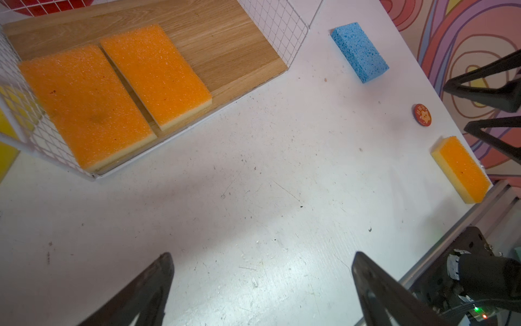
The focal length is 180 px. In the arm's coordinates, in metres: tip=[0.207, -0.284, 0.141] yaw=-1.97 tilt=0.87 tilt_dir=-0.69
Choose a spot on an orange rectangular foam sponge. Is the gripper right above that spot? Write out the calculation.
Orange rectangular foam sponge: at (172, 93)
Going straight down, the gripper lands at: (224, 247)
Offset right in the image ≈ -0.075 m
Offset up in the image ≈ 0.157 m
Image right, in the arm's axes = (cos(yaw), sin(yaw)) = (cos(-1.97), sin(-1.97)) = (-0.389, -0.921)
Image up, in the arm's axes = (-sin(yaw), cos(yaw)) = (0.921, -0.389)
Move = offset right × image right + offset up × image up = -0.075 × (-0.389, -0.921) + 0.157 × (0.921, -0.389) = (0.174, 0.008) m
New position = tip + move = (0.207, -0.284) + (0.174, 0.008) = (0.381, -0.276) m
Distance to move = √(0.174² + 0.008²) = 0.174 m
Lined up (within 0.02 m)? 0.174 ≥ 0.02, so no
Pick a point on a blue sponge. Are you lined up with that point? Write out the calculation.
Blue sponge: at (369, 66)
Going straight down, the gripper lands at: (224, 247)
Offset right in the image ≈ 0.267 m
Offset up in the image ≈ 0.308 m
Image right, in the arm's axes = (cos(yaw), sin(yaw)) = (cos(-1.97), sin(-1.97)) = (-0.389, -0.921)
Image up, in the arm's axes = (-sin(yaw), cos(yaw)) = (0.921, -0.389)
Move = offset right × image right + offset up × image up = 0.267 × (-0.389, -0.921) + 0.308 × (0.921, -0.389) = (0.180, -0.366) m
New position = tip + move = (0.207, -0.284) + (0.180, -0.366) = (0.387, -0.650) m
Distance to move = √(0.180² + (-0.366)²) = 0.408 m
Lined up (within 0.02 m)? 0.408 ≥ 0.02, so no
